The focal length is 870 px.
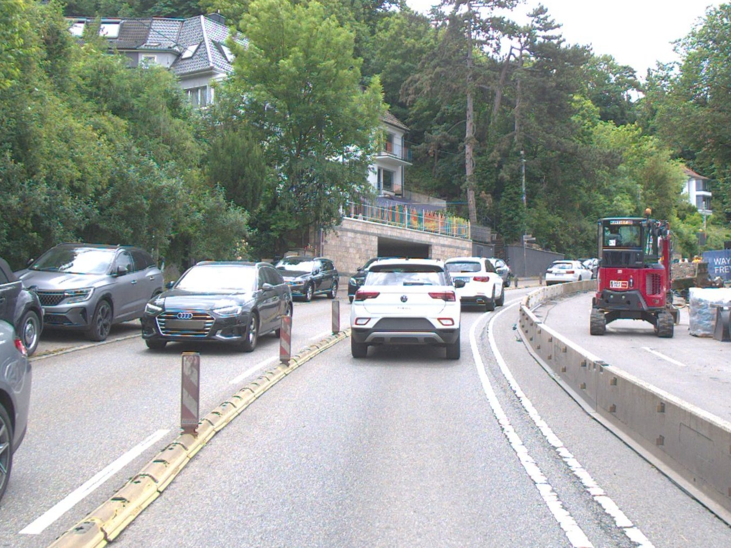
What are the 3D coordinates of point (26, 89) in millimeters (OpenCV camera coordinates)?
(-7218, -3740, 18803)

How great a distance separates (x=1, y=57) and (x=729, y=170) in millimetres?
39090

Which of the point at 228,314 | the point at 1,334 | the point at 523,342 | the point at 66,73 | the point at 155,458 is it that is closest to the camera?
the point at 1,334

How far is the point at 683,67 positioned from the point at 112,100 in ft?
85.8

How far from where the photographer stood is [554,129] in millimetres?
62658

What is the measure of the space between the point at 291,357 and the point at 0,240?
23.5 feet

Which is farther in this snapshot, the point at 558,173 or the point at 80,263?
the point at 558,173

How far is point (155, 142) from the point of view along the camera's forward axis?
28933 mm

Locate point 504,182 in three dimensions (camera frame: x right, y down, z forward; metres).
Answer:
(11.51, -7.27, 72.04)

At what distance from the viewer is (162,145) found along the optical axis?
29741 millimetres

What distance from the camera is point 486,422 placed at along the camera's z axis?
8.48 metres

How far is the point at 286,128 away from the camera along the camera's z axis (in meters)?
38.1

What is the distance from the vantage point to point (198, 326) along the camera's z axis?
47.3 ft

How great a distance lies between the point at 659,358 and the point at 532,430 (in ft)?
23.7

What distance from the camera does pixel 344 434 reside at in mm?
7969

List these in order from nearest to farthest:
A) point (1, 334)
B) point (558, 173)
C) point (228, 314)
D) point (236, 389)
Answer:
point (1, 334) → point (236, 389) → point (228, 314) → point (558, 173)

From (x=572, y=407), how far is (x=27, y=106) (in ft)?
45.8

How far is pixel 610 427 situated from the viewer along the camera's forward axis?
838 centimetres

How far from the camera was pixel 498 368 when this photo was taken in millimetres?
12916

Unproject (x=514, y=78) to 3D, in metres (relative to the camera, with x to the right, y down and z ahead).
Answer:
(10.33, -12.93, 59.90)

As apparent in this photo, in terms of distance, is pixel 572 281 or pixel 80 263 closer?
pixel 80 263

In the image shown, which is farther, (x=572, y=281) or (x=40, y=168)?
(x=572, y=281)

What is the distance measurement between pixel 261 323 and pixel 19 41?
7.22 meters
